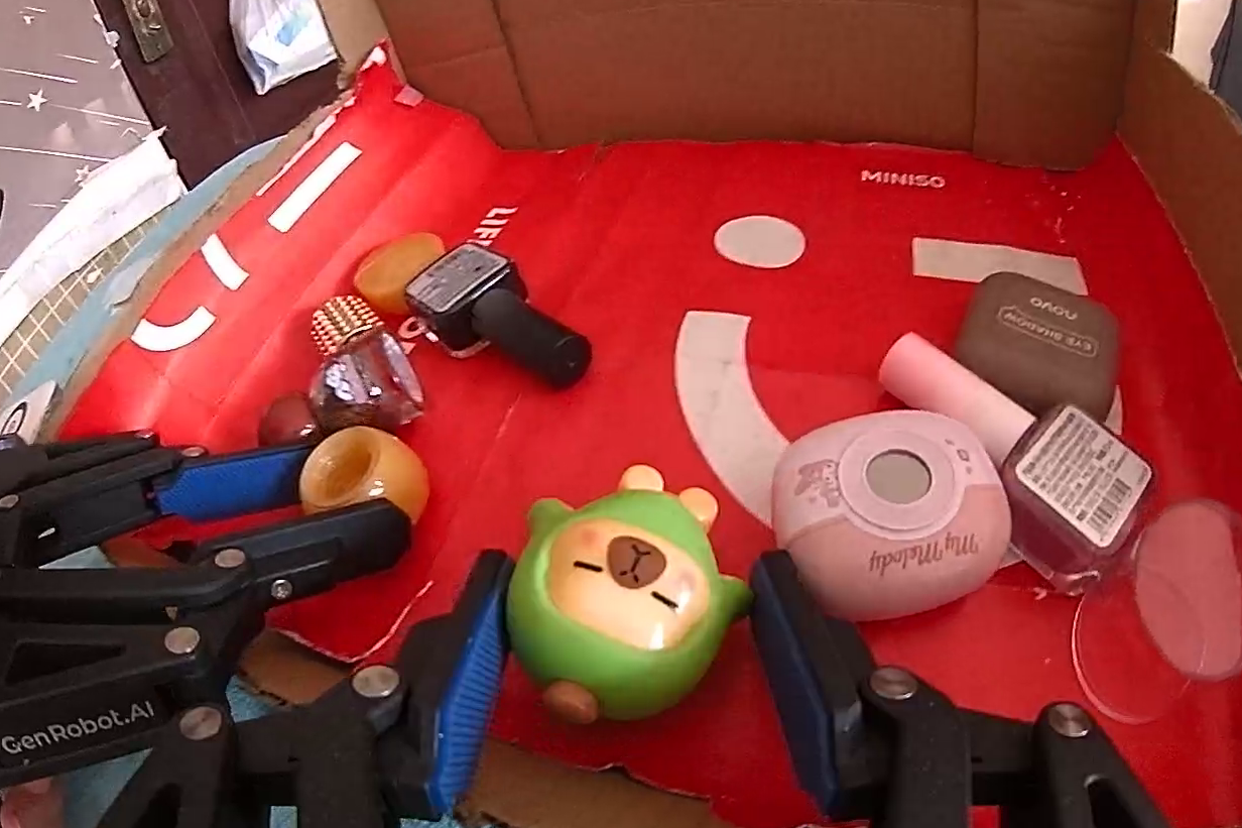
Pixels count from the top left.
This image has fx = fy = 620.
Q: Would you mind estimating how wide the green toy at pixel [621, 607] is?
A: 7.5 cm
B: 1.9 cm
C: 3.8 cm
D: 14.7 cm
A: C
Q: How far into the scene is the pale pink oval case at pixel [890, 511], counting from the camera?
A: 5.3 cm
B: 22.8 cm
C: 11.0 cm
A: C
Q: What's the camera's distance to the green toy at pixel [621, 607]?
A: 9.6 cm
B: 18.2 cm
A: A
